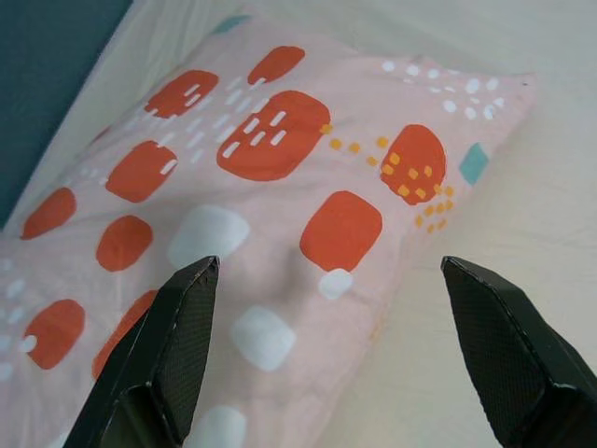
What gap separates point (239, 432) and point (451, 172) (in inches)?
10.04

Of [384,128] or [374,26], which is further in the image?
[374,26]

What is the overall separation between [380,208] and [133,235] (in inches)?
6.76

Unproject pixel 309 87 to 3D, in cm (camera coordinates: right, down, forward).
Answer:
(0.9, -10.3, 29.7)

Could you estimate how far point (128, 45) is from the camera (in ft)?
1.872

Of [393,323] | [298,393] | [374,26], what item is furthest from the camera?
[374,26]

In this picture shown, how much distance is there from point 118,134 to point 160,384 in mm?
273

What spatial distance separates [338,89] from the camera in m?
0.297

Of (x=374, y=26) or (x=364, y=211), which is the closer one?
(x=364, y=211)

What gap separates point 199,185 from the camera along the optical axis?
25.3cm

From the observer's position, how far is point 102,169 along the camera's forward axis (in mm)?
281

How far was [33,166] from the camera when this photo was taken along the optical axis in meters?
0.526

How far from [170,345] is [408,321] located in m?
0.291

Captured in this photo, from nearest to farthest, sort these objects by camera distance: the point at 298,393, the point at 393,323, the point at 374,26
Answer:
1. the point at 298,393
2. the point at 393,323
3. the point at 374,26

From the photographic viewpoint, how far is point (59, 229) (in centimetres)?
26.3

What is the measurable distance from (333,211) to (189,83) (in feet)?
0.550

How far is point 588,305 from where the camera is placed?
0.328 metres

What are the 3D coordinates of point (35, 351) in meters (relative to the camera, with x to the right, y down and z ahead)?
(-0.159, 0.081, 0.230)

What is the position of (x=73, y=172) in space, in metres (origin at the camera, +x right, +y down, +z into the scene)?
(-0.173, -0.036, 0.292)

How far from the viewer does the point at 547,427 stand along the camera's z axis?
69mm

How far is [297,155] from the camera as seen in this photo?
267mm

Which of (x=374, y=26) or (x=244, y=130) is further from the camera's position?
(x=374, y=26)

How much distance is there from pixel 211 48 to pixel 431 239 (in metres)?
0.257
